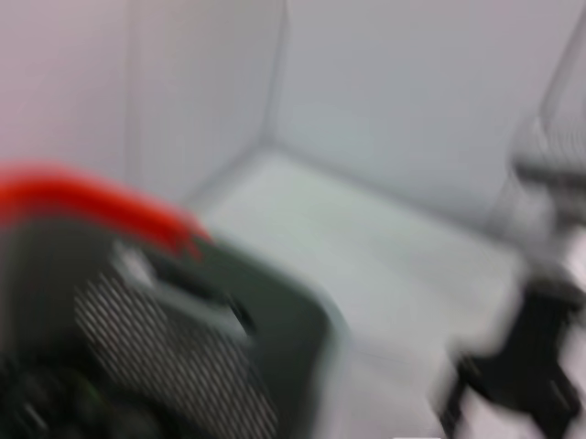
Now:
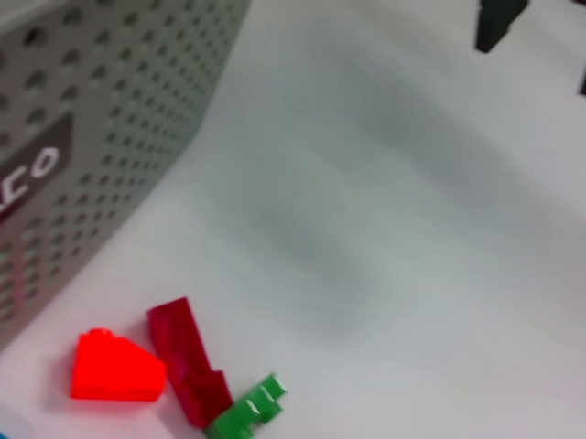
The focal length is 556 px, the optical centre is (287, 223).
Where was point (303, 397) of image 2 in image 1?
out of view
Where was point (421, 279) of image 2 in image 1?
out of view
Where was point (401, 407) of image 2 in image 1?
out of view
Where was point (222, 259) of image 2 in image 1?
out of view
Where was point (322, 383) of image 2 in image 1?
out of view
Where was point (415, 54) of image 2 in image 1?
[400, 361]
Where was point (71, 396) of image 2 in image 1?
out of view
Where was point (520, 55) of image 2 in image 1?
[485, 335]
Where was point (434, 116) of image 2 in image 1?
[423, 417]
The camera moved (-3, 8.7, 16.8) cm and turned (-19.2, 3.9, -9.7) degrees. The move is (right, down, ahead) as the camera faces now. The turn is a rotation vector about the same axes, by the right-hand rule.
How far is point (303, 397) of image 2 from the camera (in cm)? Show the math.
In image 1: out of view, so can't triangulate
Depth ≈ 23.3 cm
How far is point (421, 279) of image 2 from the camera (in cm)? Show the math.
In image 1: out of view, so can't triangulate
Depth ≈ 29.6 cm
